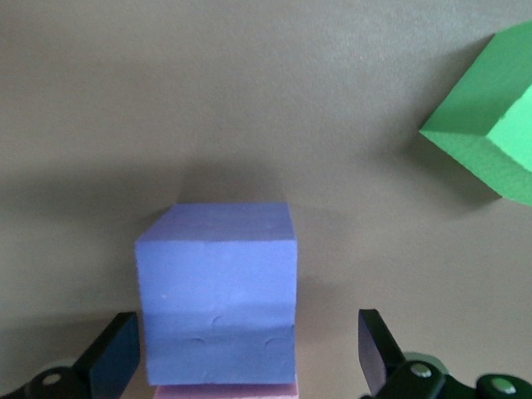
Question: After turning the image a quarter turn counterclockwise, would the green block @ <508, 122> sit below or above the light blue block @ <216, 262>?
Answer: Above.

Question: If the green block @ <508, 122> were pulled directly toward the pink block @ <201, 397>, would it move to the right or left in the image?
Answer: Left.

Question: Reading the picture upward from its lower edge, which comes last, the green block @ <508, 122> or the pink block @ <201, 397>?
Answer: The green block.

